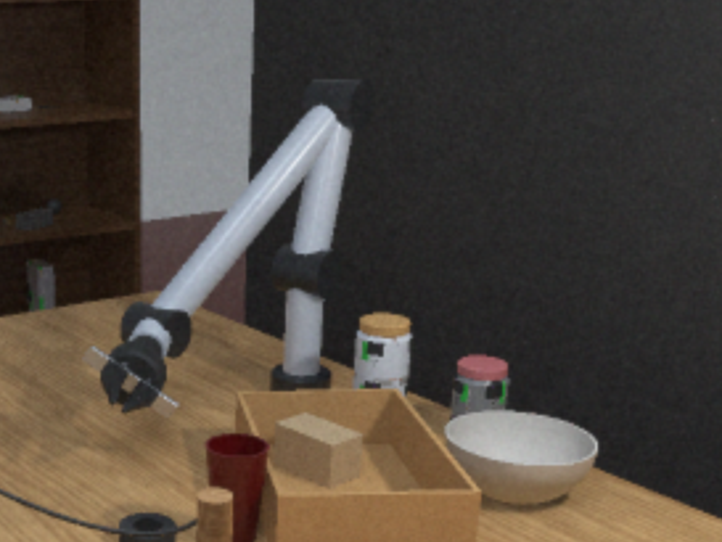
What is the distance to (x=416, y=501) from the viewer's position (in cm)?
110.6

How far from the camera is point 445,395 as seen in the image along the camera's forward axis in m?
1.867

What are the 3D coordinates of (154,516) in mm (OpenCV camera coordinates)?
(-211, 259, 1122)

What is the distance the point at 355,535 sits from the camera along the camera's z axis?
1101mm

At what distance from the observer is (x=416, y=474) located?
1.303 m

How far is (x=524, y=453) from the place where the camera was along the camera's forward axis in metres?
1.360

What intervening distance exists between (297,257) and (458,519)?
1.660ft

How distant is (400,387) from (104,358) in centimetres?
38.2

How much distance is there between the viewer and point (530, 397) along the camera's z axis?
5.706 feet

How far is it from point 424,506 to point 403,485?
7.23 inches

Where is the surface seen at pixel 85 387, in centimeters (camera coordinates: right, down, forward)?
(-39.2, 16.5, 154.6)

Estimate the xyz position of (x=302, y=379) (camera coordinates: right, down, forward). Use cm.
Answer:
(-7.7, 14.9, 153.3)

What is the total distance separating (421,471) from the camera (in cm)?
128.4

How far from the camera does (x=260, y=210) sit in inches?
57.70

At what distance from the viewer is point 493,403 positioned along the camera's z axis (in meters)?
1.416
